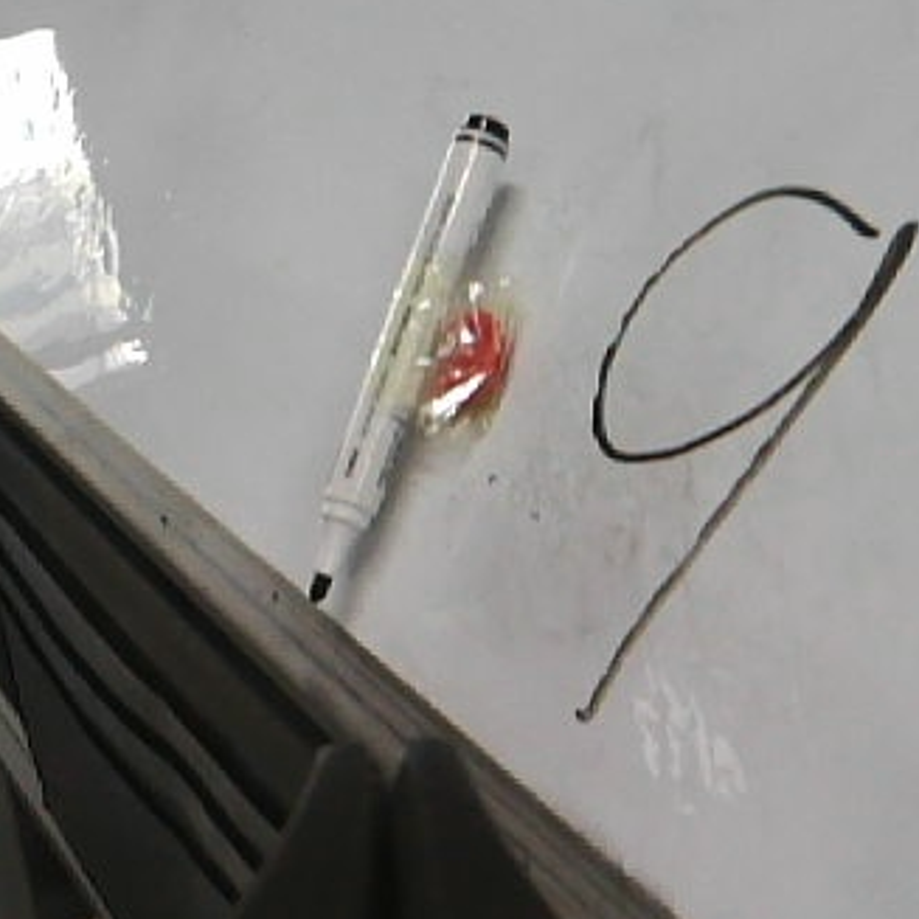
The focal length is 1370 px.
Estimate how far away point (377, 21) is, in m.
0.46
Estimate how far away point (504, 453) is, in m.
0.35
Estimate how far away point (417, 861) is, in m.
0.09
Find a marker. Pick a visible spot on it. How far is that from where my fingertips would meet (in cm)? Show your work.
Where the fingertips would meet: pixel (398, 844), depth ≈ 11.7 cm
Marker: pixel (465, 192), depth ≈ 35.9 cm
Ahead = object depth − fingertip depth = 35.9 − 11.7 = 24.2 cm
Right of the fingertips ≈ 1.9 cm
Down from the fingertips ≈ -10.5 cm
Straight-line distance = √(ahead² + right² + down²) = √(24.2² + 1.9² + (-10.5)²) = 26.4 cm
